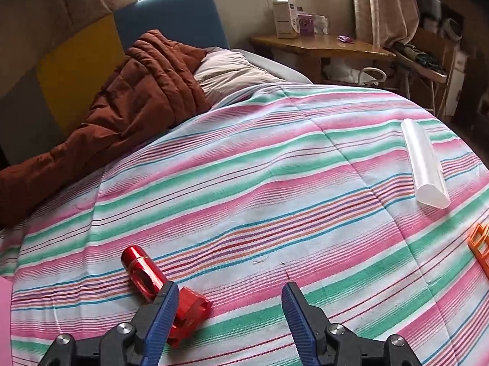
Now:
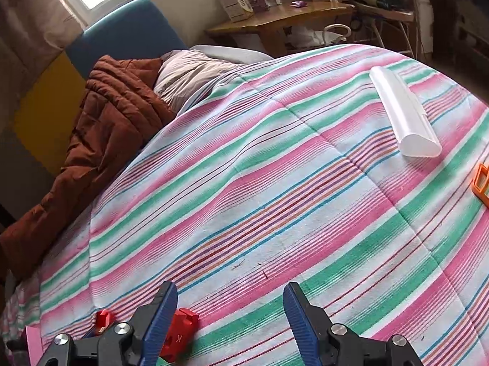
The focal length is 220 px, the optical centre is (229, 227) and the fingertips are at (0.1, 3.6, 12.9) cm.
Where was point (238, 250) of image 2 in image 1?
[263, 247]
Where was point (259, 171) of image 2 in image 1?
[292, 181]
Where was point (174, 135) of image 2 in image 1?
[209, 125]
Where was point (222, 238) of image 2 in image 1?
[248, 232]
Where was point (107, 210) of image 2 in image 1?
[122, 178]
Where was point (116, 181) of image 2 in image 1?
[138, 152]
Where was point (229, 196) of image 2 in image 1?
[262, 196]
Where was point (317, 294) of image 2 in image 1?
[333, 302]
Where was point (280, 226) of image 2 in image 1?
[307, 234]
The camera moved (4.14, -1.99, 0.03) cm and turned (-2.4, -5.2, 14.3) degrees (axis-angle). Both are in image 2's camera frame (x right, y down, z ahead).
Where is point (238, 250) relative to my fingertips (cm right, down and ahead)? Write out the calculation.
In image 1: (263, 247)
Lens distortion: small
Corrected for the turn = (263, 247) rotated by (2.4, 5.2, -14.3) degrees = (286, 226)
Parallax in x = 286 - 238 = 48 px
Pixels from centre = 286 - 229 = 57 px
Depth = (focal length * move right - pixels from centre * move ahead) / parallax = (220 * 4.14 - 57 * 0.03) / 48 = (910.8 - 1.71) / 48 = 909.09 / 48 = 18.9 cm
Right of the camera = (x - centre x) * depth / focal length = (238 - 229) * 18.9 / 220 = 0.8 cm
Down from the camera = (y - centre y) * depth / focal length = (250 - 227) * 18.9 / 220 = 2.0 cm
Offset = (right, down, depth) - fingertips = (0.8, 2.0, 18.9) - (0.1, 3.6, 12.9) = (0.7, -1.6, 6.0) cm
Would closing now pinch that exact spot? no
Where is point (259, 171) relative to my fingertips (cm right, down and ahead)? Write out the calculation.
In image 1: (292, 181)
Lens distortion: small
Corrected for the turn = (292, 181) rotated by (2.4, 5.2, -14.3) degrees = (300, 153)
Parallax in x = 300 - 259 = 41 px
Pixels from centre = 300 - 229 = 71 px
Depth = (focal length * move right - pixels from centre * move ahead) / parallax = (220 * 4.14 - 71 * 0.03) / 41 = (910.8 - 2.13) / 41 = 908.67 / 41 = 22.2 cm
Right of the camera ~ 3.0 cm
Down from the camera ~ -5.8 cm
Offset = (right, down, depth) - fingertips = (3.0, -5.8, 22.2) - (0.1, 3.6, 12.9) = (2.9, -9.4, 9.3) cm
Would closing now pinch that exact spot? no
